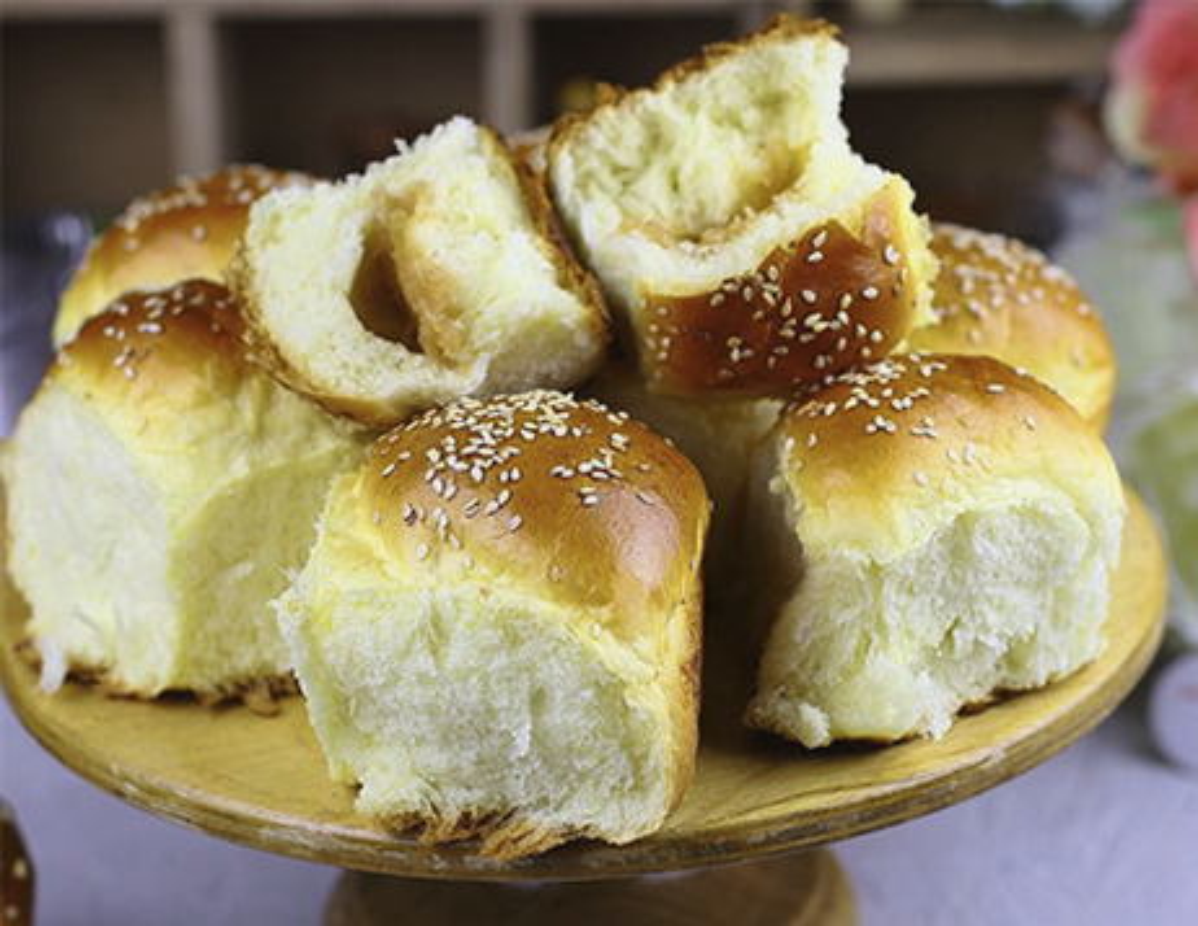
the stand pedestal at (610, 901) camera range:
500 mm
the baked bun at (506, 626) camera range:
403 mm
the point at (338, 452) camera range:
464 mm
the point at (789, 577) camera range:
450 mm
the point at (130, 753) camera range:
441 mm
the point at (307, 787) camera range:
429 mm
